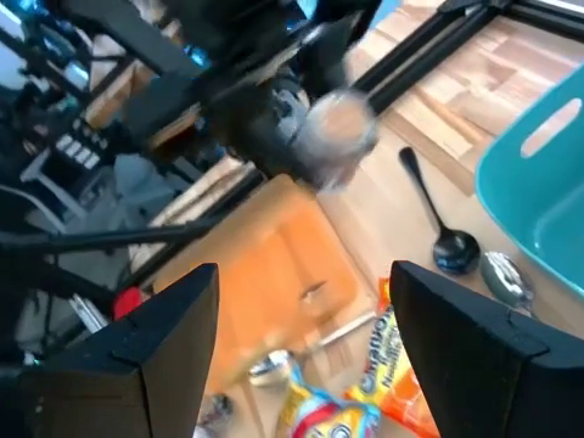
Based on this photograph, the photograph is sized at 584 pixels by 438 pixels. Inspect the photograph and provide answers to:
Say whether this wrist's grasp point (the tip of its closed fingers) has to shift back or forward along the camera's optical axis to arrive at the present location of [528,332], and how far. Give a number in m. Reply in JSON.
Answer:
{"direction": "back", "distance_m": 0.039}

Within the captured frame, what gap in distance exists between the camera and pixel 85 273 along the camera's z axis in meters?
0.623

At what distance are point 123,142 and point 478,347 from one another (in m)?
1.844

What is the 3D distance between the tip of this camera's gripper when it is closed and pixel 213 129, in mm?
158

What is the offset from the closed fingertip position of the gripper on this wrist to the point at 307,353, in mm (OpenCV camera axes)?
(11, 135, 342)

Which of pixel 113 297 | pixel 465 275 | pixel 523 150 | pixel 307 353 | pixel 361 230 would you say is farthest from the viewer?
pixel 113 297

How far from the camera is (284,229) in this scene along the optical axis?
0.571 meters

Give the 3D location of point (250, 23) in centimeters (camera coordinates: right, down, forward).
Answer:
(-2.5, -11.6, 23.2)

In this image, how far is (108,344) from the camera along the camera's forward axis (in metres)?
0.063

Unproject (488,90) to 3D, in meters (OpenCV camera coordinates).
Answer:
(0.241, -0.158, 0.493)

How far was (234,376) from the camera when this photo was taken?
1.612ft

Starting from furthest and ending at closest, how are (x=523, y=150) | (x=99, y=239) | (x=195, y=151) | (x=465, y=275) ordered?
(x=99, y=239)
(x=465, y=275)
(x=523, y=150)
(x=195, y=151)

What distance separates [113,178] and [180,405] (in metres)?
2.320

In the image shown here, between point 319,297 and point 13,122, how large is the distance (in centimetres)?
188.7

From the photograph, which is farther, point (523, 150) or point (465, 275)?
point (465, 275)

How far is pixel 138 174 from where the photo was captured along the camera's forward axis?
217.1 cm

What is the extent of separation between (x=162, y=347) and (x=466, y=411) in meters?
0.061

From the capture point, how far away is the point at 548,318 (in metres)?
0.342

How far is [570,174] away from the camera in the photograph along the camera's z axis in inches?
14.30

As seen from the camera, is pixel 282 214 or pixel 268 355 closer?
pixel 268 355

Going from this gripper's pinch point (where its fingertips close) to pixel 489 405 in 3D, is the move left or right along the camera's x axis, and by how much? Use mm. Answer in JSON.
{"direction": "right", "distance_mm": 30}

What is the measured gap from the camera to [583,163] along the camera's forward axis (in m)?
0.360

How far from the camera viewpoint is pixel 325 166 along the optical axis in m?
0.232

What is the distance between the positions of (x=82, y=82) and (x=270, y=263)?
1.503 metres

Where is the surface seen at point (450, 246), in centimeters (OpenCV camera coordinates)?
(15.8, 2.7, 40.2)

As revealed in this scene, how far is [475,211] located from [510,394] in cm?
39.2
